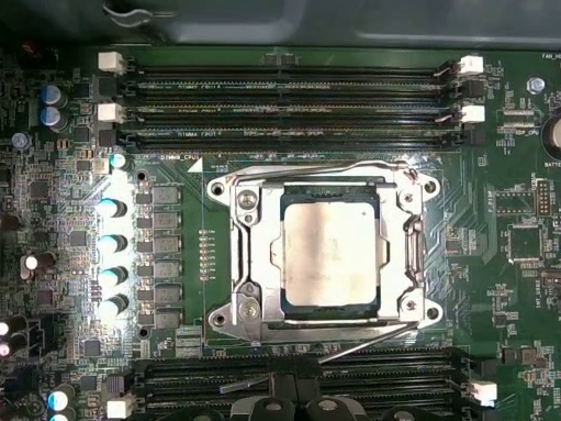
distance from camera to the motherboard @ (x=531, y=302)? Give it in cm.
20

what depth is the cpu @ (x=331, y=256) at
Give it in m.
0.18

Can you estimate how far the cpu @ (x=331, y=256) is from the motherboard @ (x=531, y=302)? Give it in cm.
10

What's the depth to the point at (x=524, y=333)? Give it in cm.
20

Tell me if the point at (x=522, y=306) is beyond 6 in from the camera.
yes

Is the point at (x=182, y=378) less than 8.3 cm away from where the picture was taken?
no

